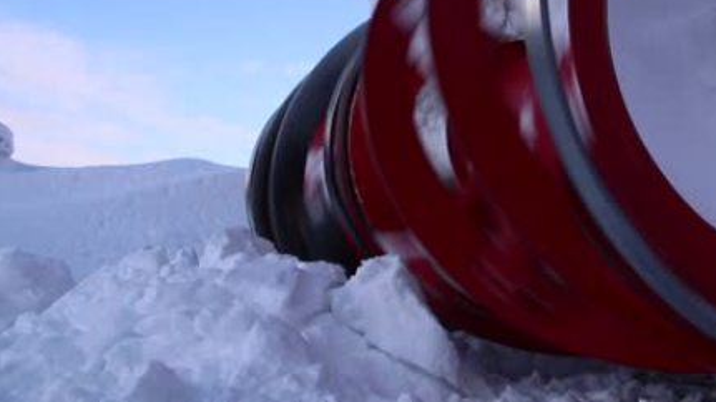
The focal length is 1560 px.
- How far does the snow chunk at (394,313) lie from the point of view of this shot? Round it.
- around 2.9 meters
- Is pixel (582,137) further away from the camera than pixel (416,103)?
- no
- Pixel (562,39) — depth? Round it.
- around 2.5 meters
- how far apart pixel (582,137) and the snow chunk at (394,313)
Round it.
- around 0.6 meters
- what is distance between pixel (416,103) and pixel (562,39)
Round it.
- around 0.5 meters
- depth of pixel (552,15)
Round it.
- around 2.5 meters
